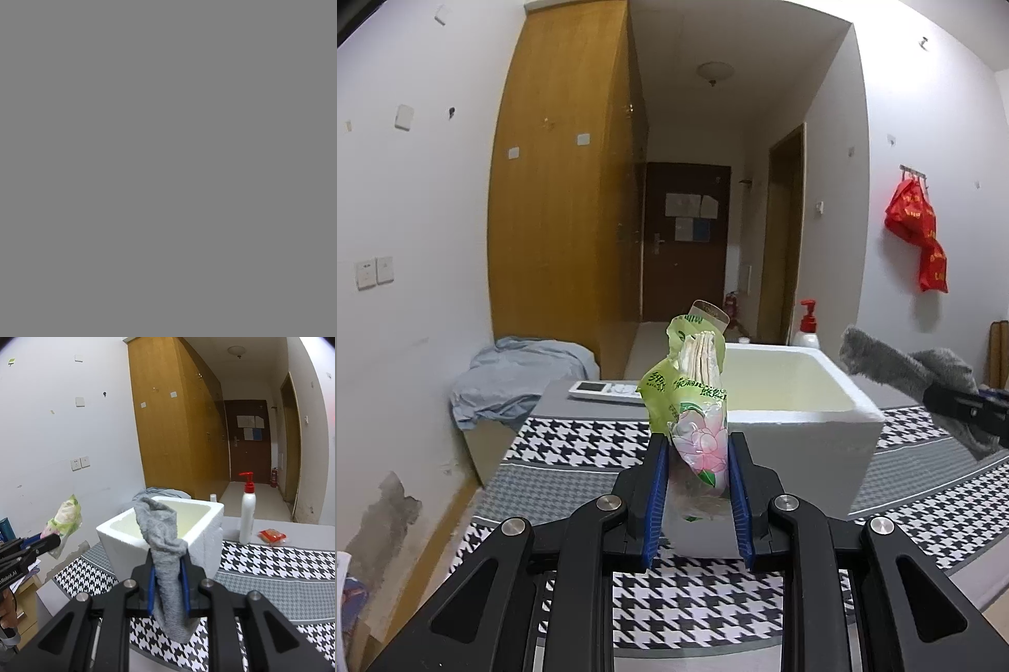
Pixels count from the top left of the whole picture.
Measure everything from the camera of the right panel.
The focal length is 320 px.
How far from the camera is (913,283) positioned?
1349 millimetres

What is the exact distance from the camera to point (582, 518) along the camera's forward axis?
71mm

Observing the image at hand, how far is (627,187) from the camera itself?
7.387 feet

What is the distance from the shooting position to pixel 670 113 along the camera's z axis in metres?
3.06

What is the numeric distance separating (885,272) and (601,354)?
4.987 ft

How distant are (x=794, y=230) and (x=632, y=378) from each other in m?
1.75

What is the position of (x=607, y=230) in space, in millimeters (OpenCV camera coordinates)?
(-359, -575, 1631)

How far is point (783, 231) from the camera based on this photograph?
8.911 feet

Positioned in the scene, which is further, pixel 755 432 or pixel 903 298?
pixel 903 298

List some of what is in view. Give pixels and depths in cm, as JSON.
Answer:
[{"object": "white remote", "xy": [605, 389], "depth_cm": 57.6}, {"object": "green tissue pack", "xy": [693, 392], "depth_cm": 11.9}, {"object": "white foam box", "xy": [802, 419], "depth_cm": 20.1}]

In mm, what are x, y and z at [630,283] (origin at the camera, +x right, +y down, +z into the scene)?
(-387, -479, 2837)

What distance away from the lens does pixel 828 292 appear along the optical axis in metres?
1.72

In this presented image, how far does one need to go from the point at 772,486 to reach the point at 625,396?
0.49m

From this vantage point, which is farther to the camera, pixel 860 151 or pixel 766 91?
pixel 766 91

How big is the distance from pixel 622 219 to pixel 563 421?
1931 millimetres

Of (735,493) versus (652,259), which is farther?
(652,259)

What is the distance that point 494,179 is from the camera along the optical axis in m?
1.27

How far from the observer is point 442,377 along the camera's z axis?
40.81 inches
